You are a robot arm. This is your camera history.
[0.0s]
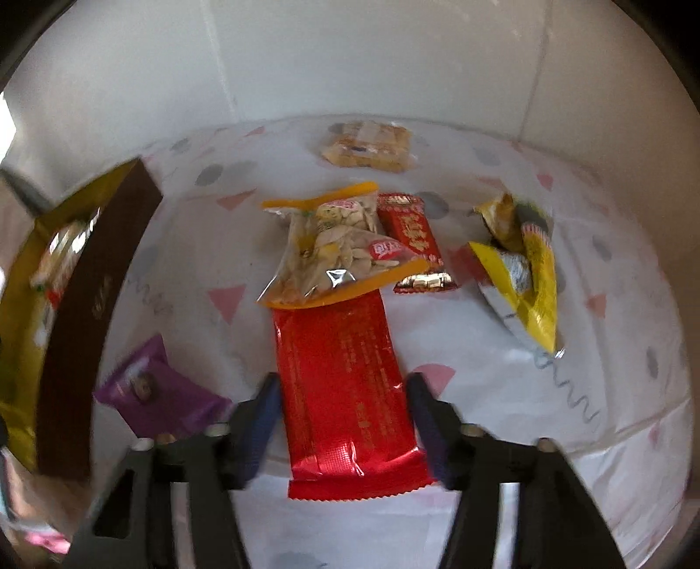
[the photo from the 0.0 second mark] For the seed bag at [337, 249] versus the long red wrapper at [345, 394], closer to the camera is the long red wrapper.
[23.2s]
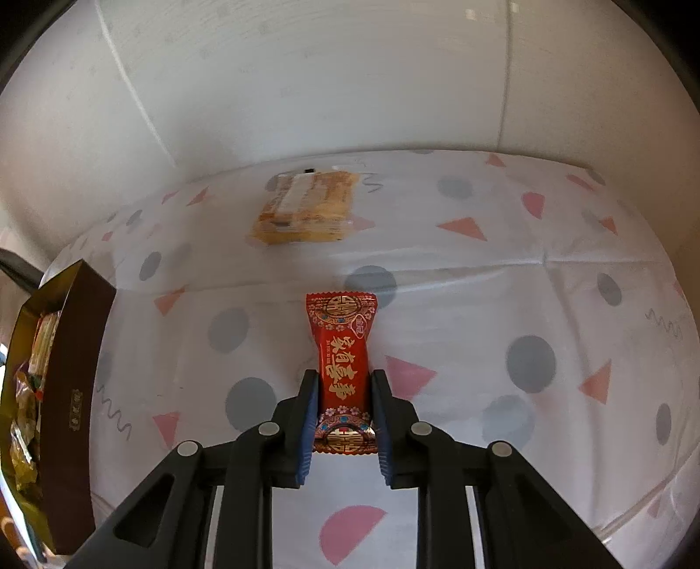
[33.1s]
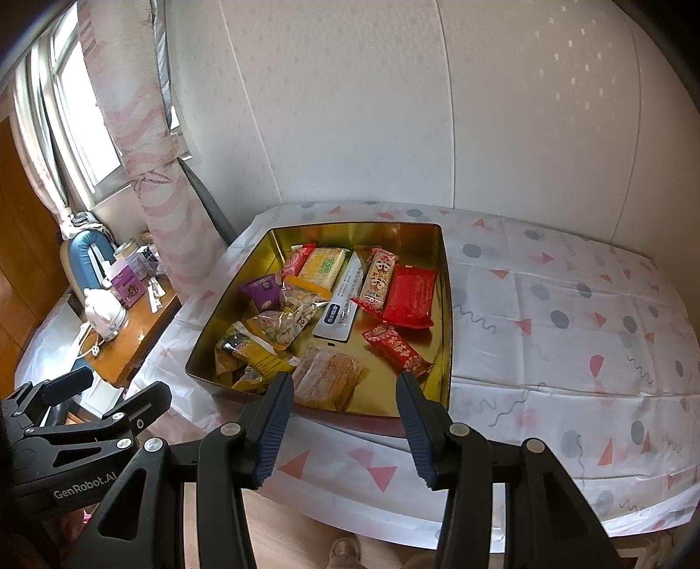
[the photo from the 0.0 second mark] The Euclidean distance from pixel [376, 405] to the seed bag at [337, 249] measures 3 inches.
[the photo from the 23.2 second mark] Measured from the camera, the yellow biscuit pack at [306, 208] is 7 inches away.
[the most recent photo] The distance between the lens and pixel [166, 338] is 15 inches.
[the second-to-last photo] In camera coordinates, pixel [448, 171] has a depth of 8 inches.
